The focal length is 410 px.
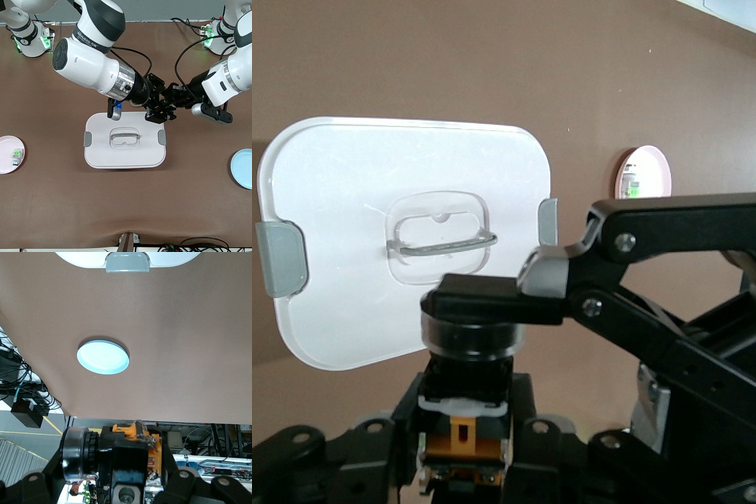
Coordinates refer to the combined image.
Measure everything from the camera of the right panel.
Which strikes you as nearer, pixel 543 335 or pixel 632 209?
pixel 632 209

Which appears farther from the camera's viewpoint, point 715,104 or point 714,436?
point 715,104

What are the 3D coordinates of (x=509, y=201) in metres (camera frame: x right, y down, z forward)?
(0.007, -0.061, 0.489)

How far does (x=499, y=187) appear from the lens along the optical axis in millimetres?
476

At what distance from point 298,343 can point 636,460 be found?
0.34 m

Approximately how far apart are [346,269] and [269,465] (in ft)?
0.96

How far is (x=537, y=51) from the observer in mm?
670

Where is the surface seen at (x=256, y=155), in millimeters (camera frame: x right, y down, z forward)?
(-277, -109, 448)

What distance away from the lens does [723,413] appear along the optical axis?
11.2 centimetres

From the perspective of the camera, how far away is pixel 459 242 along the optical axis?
1.464ft

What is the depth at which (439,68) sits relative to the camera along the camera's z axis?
1.867 ft

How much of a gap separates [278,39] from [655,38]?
28.65 inches

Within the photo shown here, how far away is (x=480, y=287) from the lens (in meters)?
0.13

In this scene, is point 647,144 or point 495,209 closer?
point 495,209

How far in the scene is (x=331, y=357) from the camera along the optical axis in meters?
0.38

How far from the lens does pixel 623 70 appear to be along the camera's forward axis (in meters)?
0.80

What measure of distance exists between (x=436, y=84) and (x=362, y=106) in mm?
114
